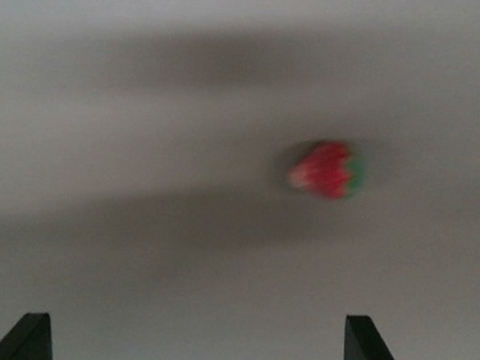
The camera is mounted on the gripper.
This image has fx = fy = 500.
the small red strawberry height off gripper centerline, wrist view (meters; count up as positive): +0.04
